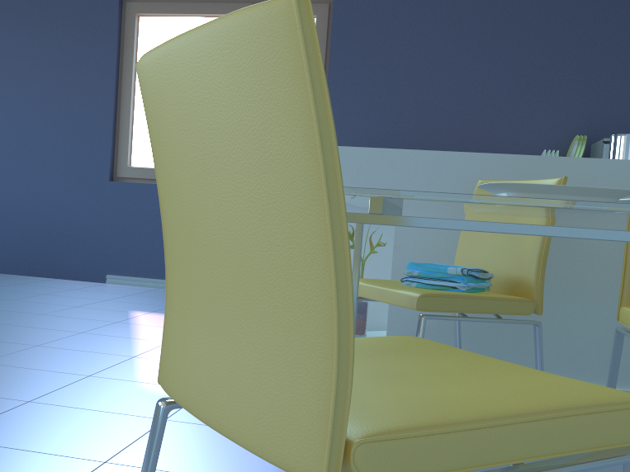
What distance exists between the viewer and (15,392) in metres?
1.99

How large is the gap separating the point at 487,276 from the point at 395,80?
290cm

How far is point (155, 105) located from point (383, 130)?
4.06 metres

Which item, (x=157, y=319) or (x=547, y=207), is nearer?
(x=547, y=207)

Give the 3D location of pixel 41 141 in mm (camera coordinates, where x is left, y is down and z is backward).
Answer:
(1928, -668, -5099)

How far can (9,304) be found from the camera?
369 centimetres

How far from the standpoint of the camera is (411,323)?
2.52m

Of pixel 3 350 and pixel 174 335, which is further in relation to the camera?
pixel 3 350

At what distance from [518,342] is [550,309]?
148 mm

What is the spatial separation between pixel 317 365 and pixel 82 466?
1.08 meters

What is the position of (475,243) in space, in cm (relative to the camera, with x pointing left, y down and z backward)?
(-47, 2, -220)

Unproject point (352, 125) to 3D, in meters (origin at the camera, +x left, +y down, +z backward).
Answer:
(-0.24, -0.70, -4.75)

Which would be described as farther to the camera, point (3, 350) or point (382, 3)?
point (382, 3)

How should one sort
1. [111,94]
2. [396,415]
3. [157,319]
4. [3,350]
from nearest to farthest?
[396,415]
[3,350]
[157,319]
[111,94]

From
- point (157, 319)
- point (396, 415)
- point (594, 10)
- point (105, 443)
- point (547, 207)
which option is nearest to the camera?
point (396, 415)

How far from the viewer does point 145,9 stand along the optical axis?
5.01 meters

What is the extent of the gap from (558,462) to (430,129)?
4096mm

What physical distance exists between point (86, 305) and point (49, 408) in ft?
6.73

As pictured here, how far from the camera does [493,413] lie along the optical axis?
65 cm

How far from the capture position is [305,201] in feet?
1.84

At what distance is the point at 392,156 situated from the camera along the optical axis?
2.52 meters

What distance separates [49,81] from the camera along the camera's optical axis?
508 centimetres

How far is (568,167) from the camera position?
2.43 m
